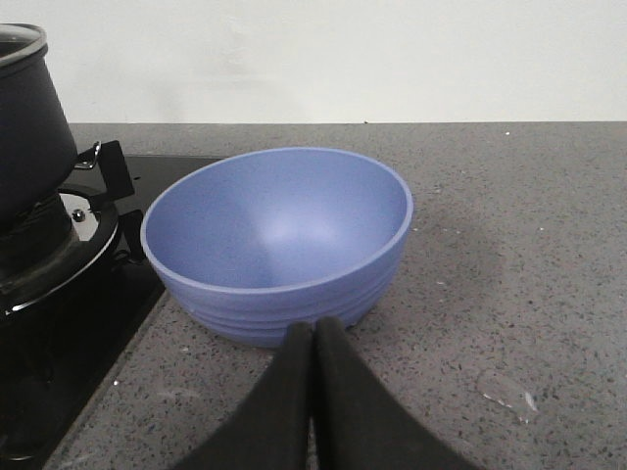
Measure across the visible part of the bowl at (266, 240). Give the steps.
Physical size: about 13.0 cm
Opposite edges: (161, 278), (411, 206)
Apparent size = sqrt((411 - 161)^2 + (278 - 206)^2) = 260 px
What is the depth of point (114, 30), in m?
0.545
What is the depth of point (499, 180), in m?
0.416
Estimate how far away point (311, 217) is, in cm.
33.3
